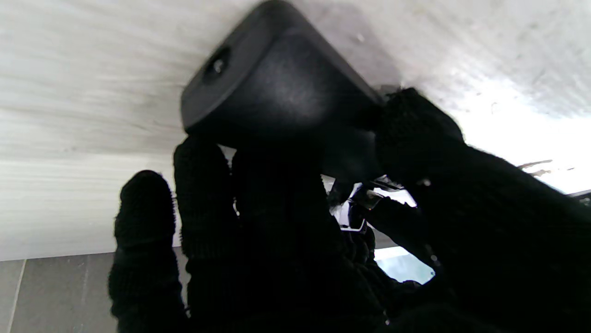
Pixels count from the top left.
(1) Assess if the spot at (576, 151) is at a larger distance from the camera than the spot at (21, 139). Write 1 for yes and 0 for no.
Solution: 1
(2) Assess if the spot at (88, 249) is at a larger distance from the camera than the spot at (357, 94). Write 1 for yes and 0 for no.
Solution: 1
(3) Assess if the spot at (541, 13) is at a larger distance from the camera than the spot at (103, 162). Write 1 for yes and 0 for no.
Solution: 0
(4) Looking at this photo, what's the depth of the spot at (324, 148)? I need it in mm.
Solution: roughly 91mm
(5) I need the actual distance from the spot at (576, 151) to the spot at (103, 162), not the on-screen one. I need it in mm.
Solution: roughly 330mm
